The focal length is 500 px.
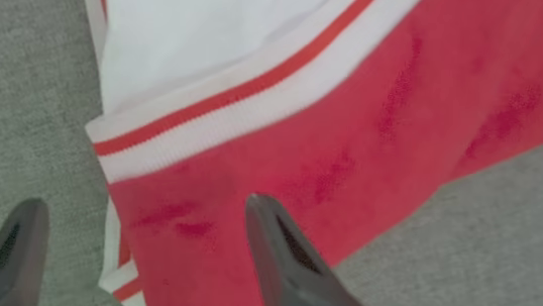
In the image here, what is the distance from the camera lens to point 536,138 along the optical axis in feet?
0.521

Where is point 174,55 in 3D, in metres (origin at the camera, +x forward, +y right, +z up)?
(0.125, -0.025, 0.025)

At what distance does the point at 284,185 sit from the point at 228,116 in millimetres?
24

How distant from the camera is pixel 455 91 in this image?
149 millimetres

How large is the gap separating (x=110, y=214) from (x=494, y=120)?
109 millimetres

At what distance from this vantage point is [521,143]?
0.157 metres

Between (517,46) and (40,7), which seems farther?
(517,46)

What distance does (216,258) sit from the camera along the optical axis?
132mm

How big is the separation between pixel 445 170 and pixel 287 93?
0.051 meters

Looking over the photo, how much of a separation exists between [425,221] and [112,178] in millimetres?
88

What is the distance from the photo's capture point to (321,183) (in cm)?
13.8

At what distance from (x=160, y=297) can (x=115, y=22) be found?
0.239 feet

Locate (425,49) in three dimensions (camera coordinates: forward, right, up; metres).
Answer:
(0.146, 0.040, 0.028)

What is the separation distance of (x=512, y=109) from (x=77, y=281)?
129 millimetres

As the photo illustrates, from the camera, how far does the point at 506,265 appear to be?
159 mm

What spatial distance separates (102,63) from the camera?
0.120 metres

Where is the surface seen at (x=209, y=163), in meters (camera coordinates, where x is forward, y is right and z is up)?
(0.128, -0.016, -0.002)

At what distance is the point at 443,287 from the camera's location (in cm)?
15.4

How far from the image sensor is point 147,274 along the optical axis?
128 millimetres
